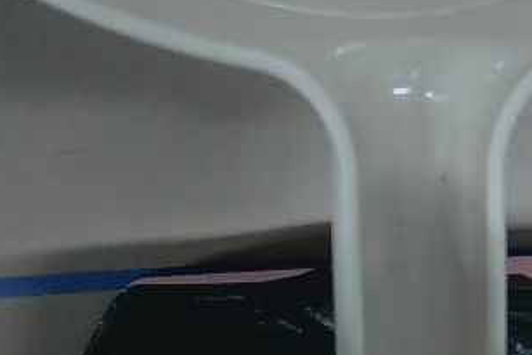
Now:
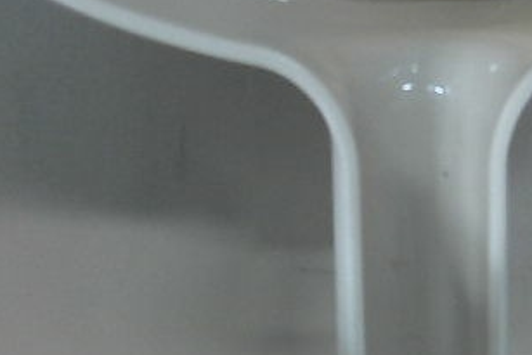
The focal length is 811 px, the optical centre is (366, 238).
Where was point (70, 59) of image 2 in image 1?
out of view
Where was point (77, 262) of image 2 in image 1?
out of view
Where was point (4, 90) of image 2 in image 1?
out of view
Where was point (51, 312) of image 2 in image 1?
out of view
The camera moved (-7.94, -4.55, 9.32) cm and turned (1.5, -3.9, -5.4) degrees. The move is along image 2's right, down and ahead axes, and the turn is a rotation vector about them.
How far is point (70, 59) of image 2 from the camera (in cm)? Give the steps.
Match in image 1: out of view, so can't triangulate
Depth by eye: about 21.8 cm
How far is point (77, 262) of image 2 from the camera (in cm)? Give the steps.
Match in image 1: out of view, so can't triangulate
Depth by eye: about 24.1 cm
